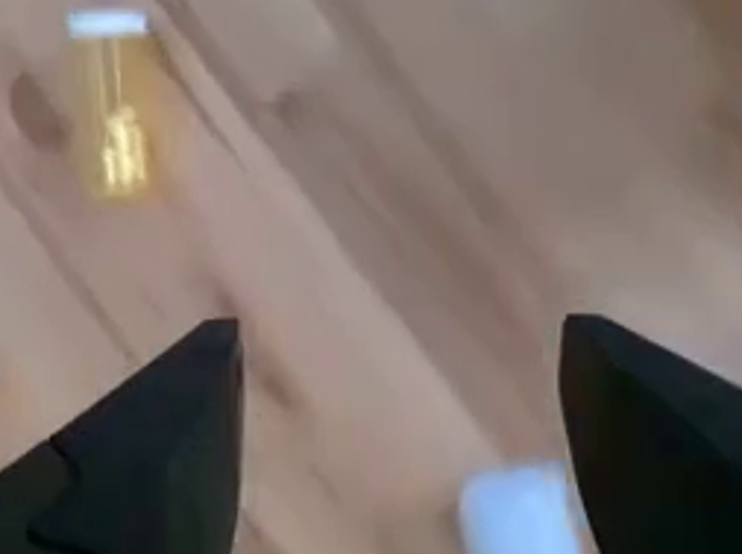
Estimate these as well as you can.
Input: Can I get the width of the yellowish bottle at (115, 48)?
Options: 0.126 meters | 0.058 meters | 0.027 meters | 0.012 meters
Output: 0.027 meters
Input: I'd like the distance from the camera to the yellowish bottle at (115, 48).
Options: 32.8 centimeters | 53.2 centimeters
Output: 32.8 centimeters
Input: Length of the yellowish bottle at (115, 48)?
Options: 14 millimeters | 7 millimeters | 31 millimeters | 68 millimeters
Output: 68 millimeters
